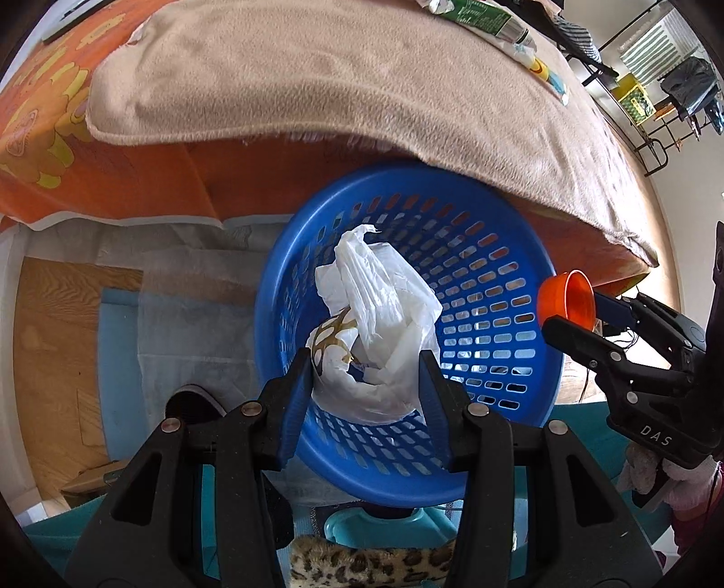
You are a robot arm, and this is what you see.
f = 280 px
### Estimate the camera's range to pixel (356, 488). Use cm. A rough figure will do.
Roughly 13 centimetres

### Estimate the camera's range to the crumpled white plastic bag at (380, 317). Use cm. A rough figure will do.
Roughly 11 centimetres

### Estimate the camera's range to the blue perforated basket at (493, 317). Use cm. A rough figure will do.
Roughly 28 centimetres

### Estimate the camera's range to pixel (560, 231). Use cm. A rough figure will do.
Roughly 23 centimetres

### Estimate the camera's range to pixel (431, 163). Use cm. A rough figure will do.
Roughly 13 centimetres

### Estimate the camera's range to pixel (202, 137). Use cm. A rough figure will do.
Roughly 10 centimetres

